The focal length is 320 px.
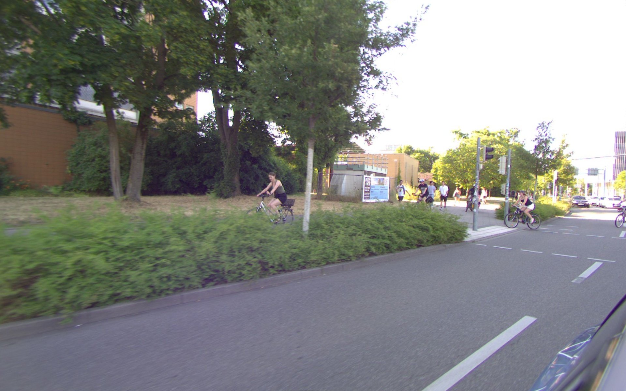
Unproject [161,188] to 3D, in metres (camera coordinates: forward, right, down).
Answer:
(21.83, -9.92, -0.20)

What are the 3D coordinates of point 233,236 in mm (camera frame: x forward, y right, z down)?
(5140, -1191, 682)

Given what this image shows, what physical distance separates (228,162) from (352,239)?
13.1m

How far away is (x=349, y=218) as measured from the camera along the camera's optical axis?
7403mm

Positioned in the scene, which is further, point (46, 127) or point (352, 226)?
point (46, 127)

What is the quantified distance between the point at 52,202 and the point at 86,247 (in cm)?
1158

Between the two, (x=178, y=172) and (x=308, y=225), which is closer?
(x=308, y=225)

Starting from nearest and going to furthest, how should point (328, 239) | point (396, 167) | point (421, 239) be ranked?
point (328, 239)
point (421, 239)
point (396, 167)

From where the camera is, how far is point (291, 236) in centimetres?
643

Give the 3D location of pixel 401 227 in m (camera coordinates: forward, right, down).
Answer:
(7.37, 2.12, 0.78)

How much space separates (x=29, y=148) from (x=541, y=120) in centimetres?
2951

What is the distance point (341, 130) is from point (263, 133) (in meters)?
7.46

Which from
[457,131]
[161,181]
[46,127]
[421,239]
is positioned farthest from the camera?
[457,131]

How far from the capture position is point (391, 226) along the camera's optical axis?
24.8 feet

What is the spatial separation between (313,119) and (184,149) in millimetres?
15740

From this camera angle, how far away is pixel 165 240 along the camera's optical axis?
4491 millimetres

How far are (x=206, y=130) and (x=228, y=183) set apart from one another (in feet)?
26.3

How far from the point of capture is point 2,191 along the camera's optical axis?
51.0 feet

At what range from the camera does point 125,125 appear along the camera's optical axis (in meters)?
19.9

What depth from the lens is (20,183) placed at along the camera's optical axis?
1617 cm

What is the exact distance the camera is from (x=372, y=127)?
21.7 ft

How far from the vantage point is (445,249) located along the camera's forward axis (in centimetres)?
835

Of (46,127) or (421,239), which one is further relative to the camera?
(46,127)
